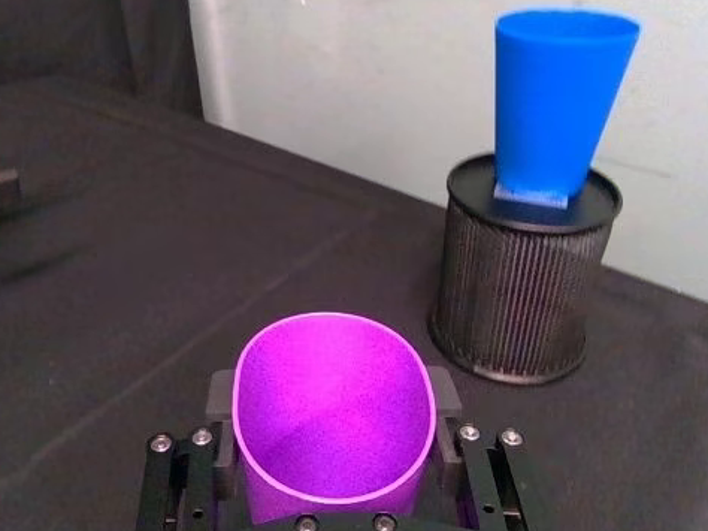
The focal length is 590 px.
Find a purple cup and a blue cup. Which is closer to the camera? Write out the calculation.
Purple cup: at (333, 397), depth ≈ 17.3 cm
Blue cup: at (562, 60), depth ≈ 25.2 cm
Depths: 17.3 < 25.2
Closer to the camera: purple cup
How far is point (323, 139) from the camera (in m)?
0.949
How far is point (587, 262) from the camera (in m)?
0.280
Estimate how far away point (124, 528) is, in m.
0.254
